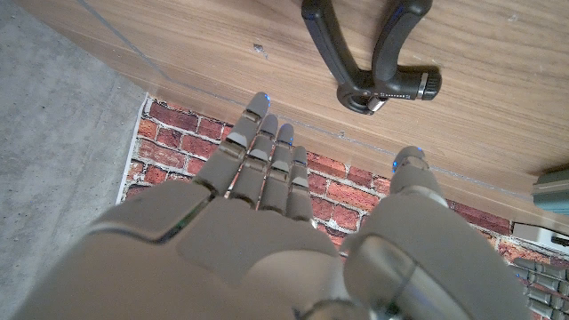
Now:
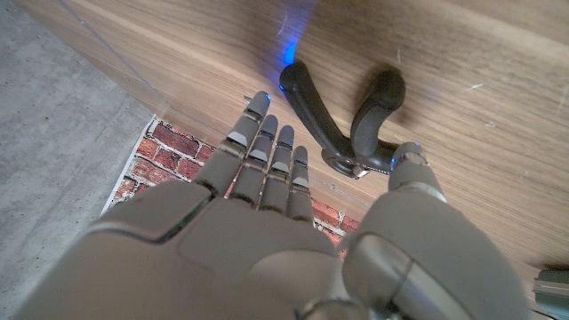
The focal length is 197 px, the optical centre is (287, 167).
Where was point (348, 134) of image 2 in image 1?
[365, 65]
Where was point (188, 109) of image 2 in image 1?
[187, 77]
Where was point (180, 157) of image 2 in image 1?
[182, 134]
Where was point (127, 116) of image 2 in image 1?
[121, 98]
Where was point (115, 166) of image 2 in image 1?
[120, 151]
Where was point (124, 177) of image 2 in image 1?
[132, 160]
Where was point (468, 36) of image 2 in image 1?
out of view
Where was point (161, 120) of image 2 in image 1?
[155, 98]
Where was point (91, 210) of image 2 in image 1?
[106, 196]
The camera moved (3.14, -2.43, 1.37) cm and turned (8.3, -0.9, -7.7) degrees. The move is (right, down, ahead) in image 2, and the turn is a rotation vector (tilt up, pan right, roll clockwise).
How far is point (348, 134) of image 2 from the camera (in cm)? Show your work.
Same point in image 1: (365, 65)
Lens distortion: small, but non-square pixels can throw off triangulation
Depth by eye ≈ 20.1 cm
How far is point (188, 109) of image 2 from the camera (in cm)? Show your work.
Same point in image 1: (187, 77)
Lens distortion: small, but non-square pixels can throw off triangulation
Depth by eye ≈ 41.6 cm
